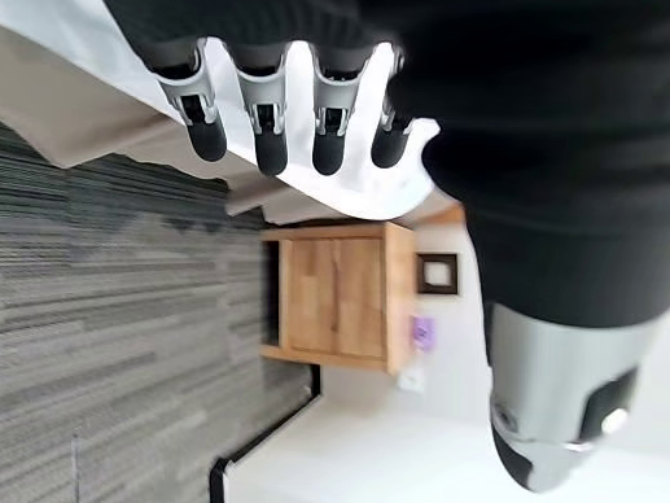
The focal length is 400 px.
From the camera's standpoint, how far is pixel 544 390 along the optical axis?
0.277 feet

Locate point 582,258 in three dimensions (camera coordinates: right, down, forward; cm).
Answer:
(4.0, 0.1, 6.7)

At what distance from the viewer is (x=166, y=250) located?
2.915 ft

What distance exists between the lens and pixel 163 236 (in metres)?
0.884

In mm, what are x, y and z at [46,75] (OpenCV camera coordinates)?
(-219, -133, 307)

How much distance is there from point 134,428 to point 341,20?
0.938 m

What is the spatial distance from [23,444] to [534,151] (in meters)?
0.829

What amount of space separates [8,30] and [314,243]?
3.207ft

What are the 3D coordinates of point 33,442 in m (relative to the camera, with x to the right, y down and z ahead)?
(-0.481, 0.304, 0.641)

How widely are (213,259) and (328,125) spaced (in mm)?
933

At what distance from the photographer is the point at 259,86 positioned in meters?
0.130

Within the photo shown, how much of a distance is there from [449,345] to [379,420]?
360mm

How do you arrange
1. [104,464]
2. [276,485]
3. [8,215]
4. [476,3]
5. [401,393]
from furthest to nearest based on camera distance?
[401,393] > [276,485] > [104,464] > [8,215] > [476,3]

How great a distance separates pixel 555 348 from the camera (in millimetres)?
78

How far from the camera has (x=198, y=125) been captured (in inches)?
5.90

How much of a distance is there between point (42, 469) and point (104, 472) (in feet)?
0.421

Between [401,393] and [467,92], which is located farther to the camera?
[401,393]

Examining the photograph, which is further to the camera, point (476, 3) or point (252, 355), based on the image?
point (252, 355)

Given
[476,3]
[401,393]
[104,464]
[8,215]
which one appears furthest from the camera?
[401,393]

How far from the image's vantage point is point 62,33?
0.196m

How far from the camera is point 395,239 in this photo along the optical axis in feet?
3.758

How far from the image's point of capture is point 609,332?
0.073 meters

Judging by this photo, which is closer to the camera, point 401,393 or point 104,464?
point 104,464
